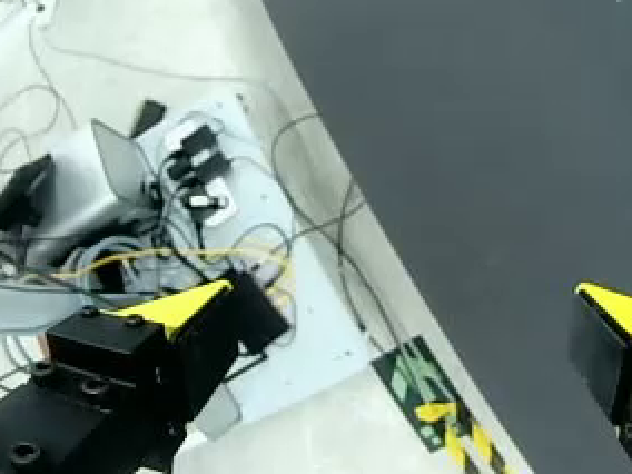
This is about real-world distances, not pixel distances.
The distance from pixel (x=403, y=390) to pixel (x=330, y=241) is 0.430 m.
Pixel (x=41, y=170) appears at a camera distance of 0.993 m.
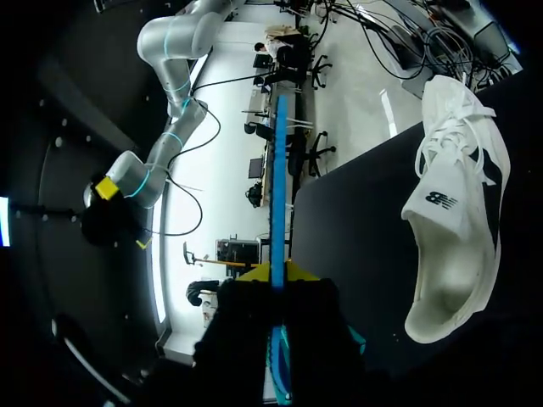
The distance from pixel (x=349, y=150) to pixel (x=368, y=84) is 0.755 m.
Pixel (x=137, y=147) appears at a camera distance of 2.406 m.
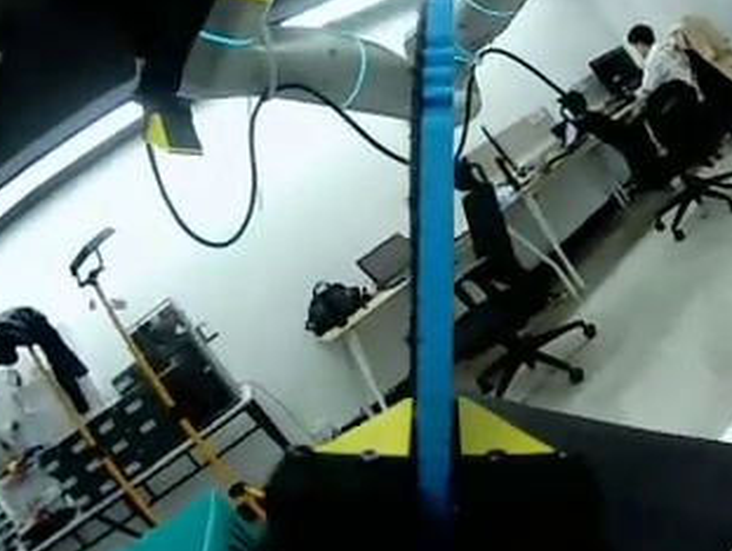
The distance from pixel (x=603, y=55) to pixel (x=24, y=410) is 5.222 m.
Pixel (x=17, y=147) appears at a camera distance of 2.552 m.
